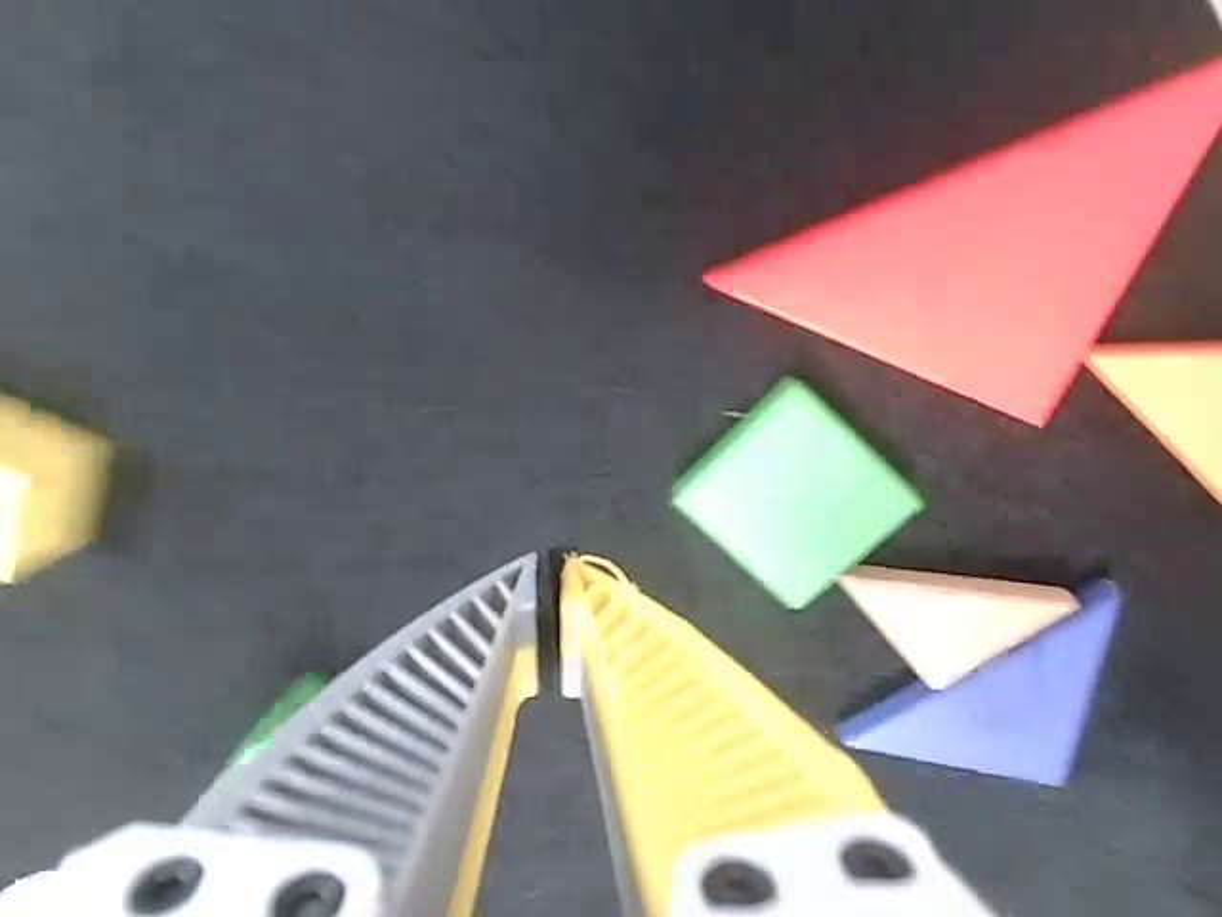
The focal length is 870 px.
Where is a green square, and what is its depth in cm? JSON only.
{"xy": [799, 491], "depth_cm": 17.0}
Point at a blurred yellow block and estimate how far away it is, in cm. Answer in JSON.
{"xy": [39, 490], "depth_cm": 17.8}
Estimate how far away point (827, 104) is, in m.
0.153
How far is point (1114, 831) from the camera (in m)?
0.199
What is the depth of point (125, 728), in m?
0.223
